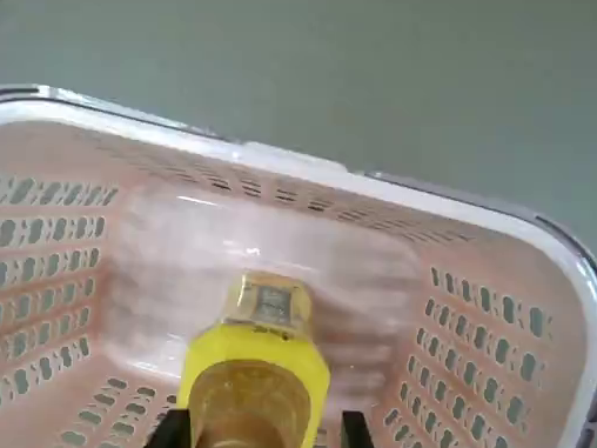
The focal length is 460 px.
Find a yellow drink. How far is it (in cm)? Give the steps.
Location: (255, 370)
Edges: (180, 377), (321, 411)
Span in the image = √((321 - 180)² + (411 - 377)²) = 145 px
True span ≈ 5.8 cm
Depth = focal length × true span / span in the image = 460 × 5.8 / 145 = 18.4 cm
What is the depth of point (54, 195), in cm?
24.7
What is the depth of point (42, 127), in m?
0.173
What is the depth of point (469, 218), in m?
0.176
